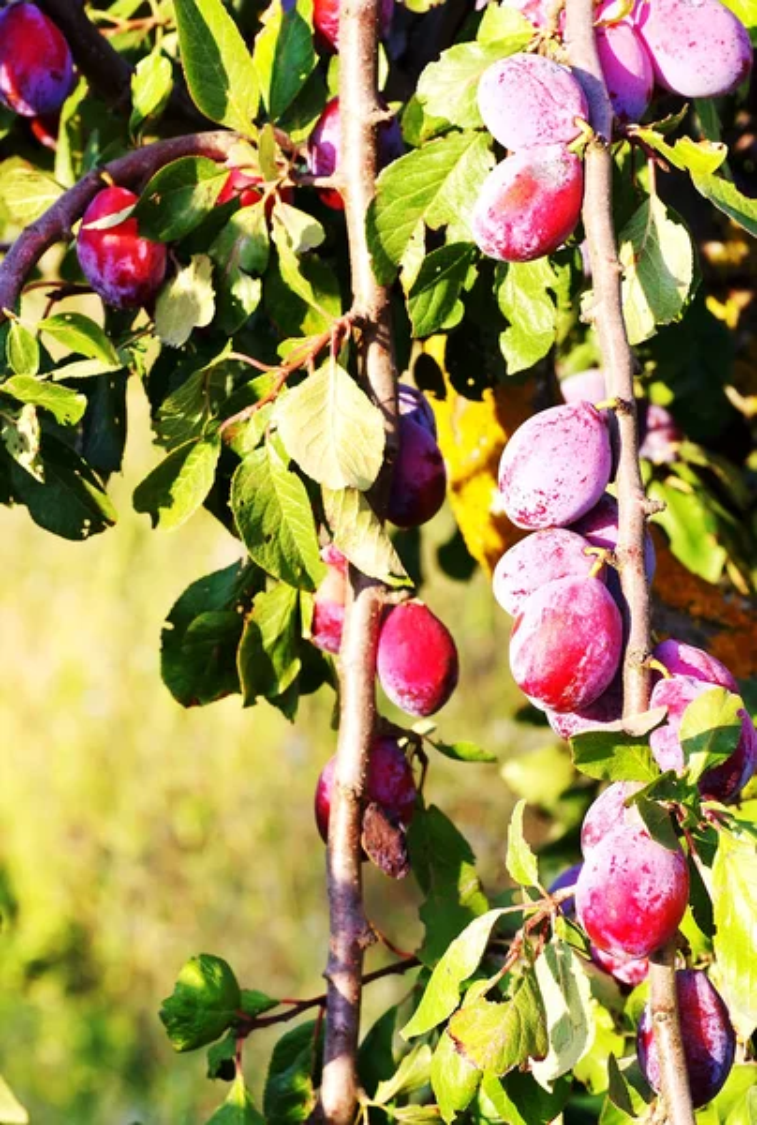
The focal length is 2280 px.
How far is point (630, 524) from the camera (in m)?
0.681
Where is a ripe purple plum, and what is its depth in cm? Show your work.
Location: (696, 1037)
Endpoints: (694, 1107), (696, 970)
Size in pixels = sqrt((696 - 694)**2 + (1107 - 970)**2) = 137 px
Physical size ~ 4.1 cm
Distance from the camera = focal length * physical size / size in pixels = 2280 * 4.1 / 137 = 68.2 cm
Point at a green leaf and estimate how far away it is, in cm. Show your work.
Location: (443, 880)
Endpoints: (435, 807), (437, 960)
Size in pixels = sqrt((437 - 435)**2 + (960 - 807)**2) = 153 px
Physical size ~ 6.0 cm
Distance from the camera = focal length * physical size / size in pixels = 2280 * 6.0 / 153 = 89.4 cm
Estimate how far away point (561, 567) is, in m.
0.700
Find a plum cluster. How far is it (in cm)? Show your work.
Location: (533, 158)
Endpoints: (523, 261), (536, 55)
Size in pixels = sqrt((536 - 523)**2 + (261 - 55)**2) = 206 px
Physical size ~ 6.5 cm
Distance from the camera = focal length * physical size / size in pixels = 2280 * 6.5 / 206 = 71.9 cm
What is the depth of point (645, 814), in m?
0.640
